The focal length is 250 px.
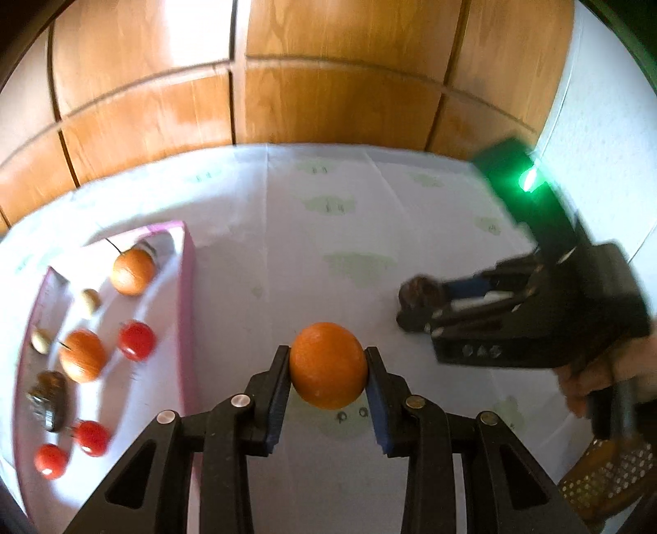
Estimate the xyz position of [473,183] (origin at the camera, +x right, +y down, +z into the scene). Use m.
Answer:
(0.295, -0.207, 0.414)

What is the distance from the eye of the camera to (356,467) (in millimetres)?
125

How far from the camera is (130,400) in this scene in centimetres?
12.1

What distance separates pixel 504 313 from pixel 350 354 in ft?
0.28

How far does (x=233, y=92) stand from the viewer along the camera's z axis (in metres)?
0.30

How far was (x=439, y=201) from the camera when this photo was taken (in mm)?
336

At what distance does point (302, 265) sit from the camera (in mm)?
221

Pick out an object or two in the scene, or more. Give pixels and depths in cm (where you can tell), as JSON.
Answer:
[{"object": "pink tray", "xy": [187, 312], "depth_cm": 15.6}, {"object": "dark fruit", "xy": [421, 290], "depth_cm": 19.2}, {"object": "woven chair seat", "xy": [608, 477]}]

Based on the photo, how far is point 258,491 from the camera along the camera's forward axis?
107 millimetres

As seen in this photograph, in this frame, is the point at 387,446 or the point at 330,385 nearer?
the point at 387,446

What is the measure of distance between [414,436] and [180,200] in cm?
32.7

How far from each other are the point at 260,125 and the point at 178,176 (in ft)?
0.57

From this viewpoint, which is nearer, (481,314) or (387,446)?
(387,446)

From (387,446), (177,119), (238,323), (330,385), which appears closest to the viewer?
(387,446)

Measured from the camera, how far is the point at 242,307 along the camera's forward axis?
18.6 cm

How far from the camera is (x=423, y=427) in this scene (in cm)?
6.1

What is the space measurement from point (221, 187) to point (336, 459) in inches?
12.26

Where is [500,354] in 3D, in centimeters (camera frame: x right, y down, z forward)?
(8.0, 3.1, 9.3)
